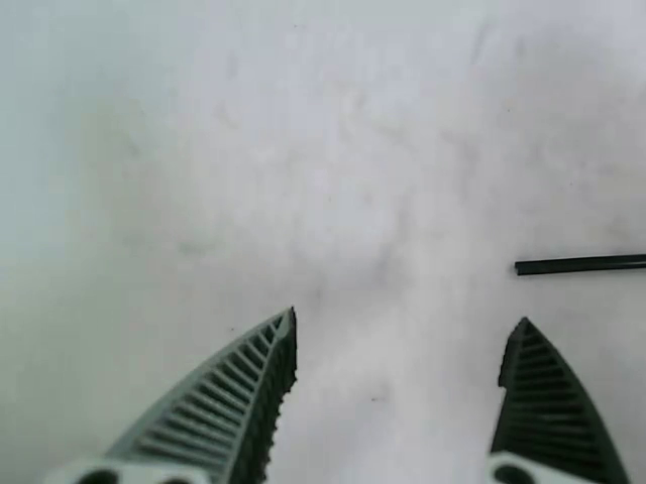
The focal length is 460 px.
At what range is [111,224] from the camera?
16.2 centimetres

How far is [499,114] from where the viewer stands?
152mm

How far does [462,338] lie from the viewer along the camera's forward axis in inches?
5.82

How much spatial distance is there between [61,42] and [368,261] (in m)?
0.139

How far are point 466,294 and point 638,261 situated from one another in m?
0.053

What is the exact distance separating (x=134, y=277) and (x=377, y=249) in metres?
0.084

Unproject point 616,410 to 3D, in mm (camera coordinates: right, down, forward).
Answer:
(94, 54, 143)

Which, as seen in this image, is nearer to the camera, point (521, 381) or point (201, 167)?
point (521, 381)

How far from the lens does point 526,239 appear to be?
0.148 metres

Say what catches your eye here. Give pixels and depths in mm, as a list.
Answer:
- black stick (580, 264): 145 mm

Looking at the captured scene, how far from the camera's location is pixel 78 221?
0.536 ft

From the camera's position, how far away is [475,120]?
153 millimetres

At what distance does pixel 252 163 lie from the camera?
0.521 ft

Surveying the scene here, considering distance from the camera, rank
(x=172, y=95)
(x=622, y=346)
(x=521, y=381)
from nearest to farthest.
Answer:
(x=521, y=381) < (x=622, y=346) < (x=172, y=95)

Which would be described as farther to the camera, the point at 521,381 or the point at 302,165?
the point at 302,165

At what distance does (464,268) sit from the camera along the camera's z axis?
0.490 ft

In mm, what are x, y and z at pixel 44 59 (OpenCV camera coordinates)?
(-99, -65, 170)

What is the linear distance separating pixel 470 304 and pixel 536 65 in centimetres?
8.2
